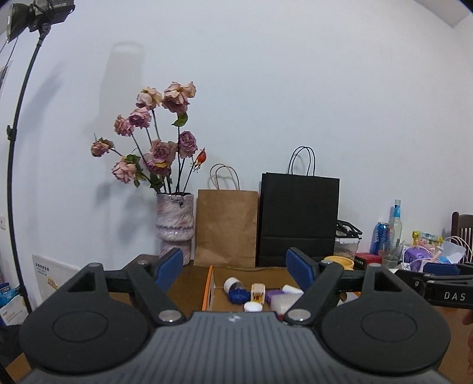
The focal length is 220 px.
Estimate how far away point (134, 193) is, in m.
0.800
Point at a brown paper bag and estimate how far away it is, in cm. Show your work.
Position in the image: (225, 220)
Opposite edges: (196, 214), (256, 217)
Apparent span = sqrt((256 - 196)^2 + (217 - 214)^2) = 60 px
Actual span ≈ 20.9 cm
Depth = focal length * actual span / apparent span = 220 * 20.9 / 60 = 76.6 cm
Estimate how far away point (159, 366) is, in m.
0.037
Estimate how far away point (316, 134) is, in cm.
77.5
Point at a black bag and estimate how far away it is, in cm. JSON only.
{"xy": [298, 212], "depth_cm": 68.4}
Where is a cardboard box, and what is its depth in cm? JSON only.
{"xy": [273, 278], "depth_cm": 57.1}
